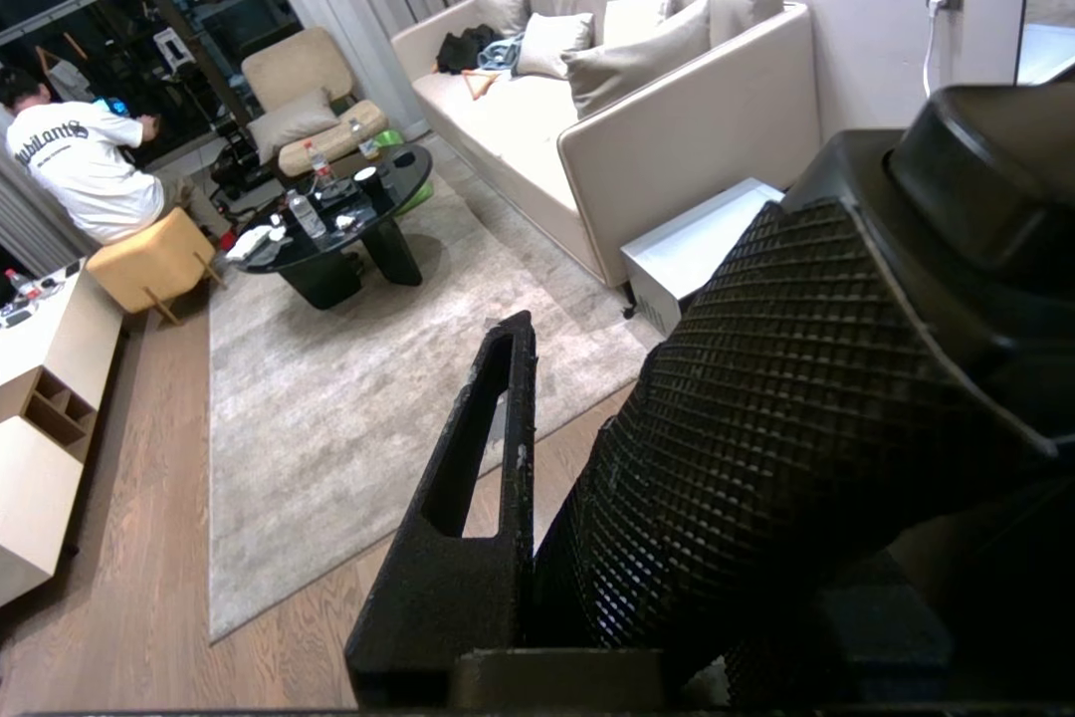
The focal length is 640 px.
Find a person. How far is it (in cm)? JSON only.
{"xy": [83, 160], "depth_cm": 294.3}
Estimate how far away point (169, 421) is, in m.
2.882
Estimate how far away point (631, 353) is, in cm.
205.1
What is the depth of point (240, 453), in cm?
250.4
